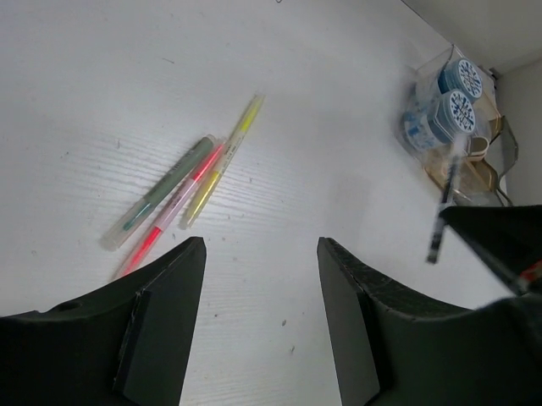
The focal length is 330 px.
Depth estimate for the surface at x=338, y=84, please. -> 16 inches
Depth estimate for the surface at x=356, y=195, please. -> 16 inches
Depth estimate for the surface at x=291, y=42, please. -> 14 inches
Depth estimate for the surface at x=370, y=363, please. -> 3 inches
